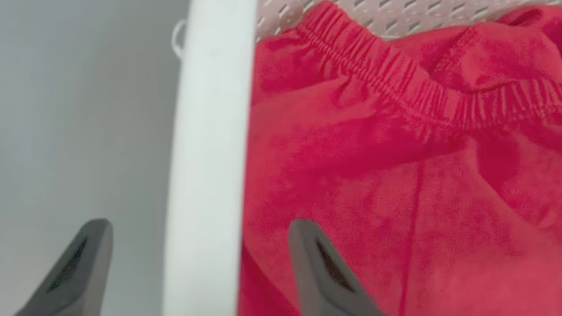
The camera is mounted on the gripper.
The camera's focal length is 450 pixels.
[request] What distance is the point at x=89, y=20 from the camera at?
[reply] 20.5 centimeters, roughly.
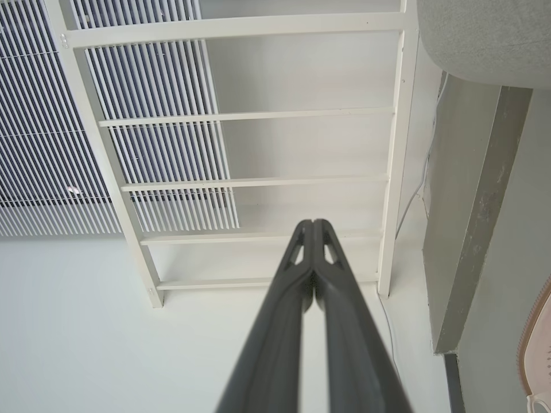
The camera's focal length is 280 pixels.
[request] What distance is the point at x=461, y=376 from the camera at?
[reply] 88.4 centimeters, roughly.
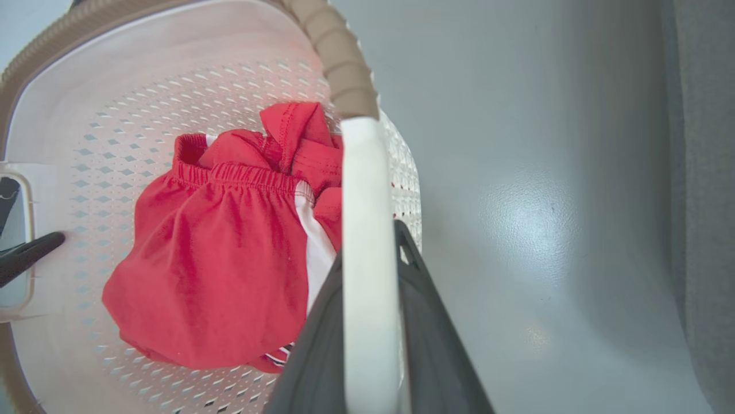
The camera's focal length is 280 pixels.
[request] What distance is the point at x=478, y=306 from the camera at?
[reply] 19.2 centimeters, roughly.
